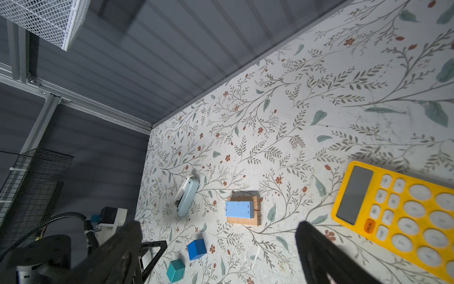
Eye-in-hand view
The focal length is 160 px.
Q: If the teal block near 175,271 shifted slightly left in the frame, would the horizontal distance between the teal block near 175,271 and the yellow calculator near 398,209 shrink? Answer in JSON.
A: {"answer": "no"}
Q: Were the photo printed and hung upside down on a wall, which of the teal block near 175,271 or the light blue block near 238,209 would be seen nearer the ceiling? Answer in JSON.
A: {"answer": "the teal block"}
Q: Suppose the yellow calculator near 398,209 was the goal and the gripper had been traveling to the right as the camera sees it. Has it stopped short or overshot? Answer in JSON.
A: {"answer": "stopped short"}
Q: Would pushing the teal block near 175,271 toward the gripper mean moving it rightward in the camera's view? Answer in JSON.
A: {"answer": "yes"}
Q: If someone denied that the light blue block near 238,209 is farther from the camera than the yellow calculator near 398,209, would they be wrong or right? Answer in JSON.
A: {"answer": "wrong"}
